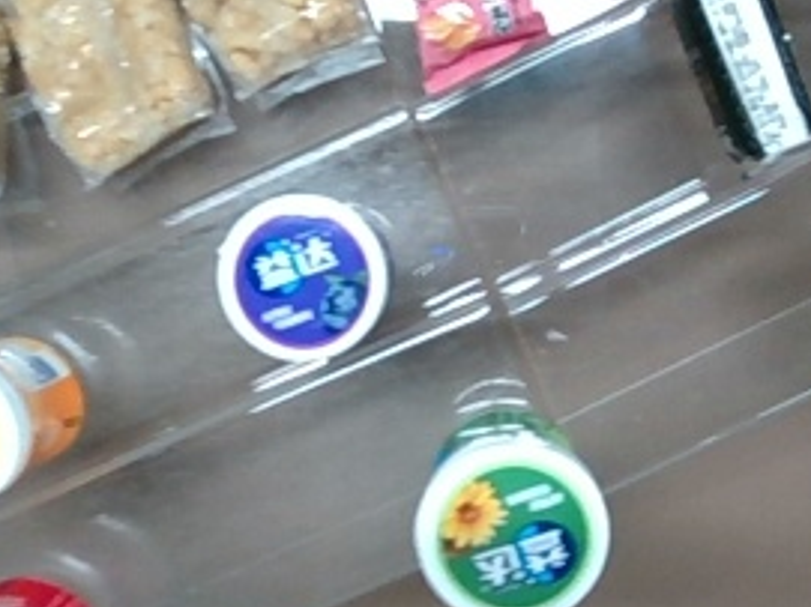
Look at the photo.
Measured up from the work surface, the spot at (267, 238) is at 0.163m.
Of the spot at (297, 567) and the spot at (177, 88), the spot at (297, 567) is lower.
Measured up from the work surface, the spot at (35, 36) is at 0.026m.
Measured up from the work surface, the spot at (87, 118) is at 0.044m.
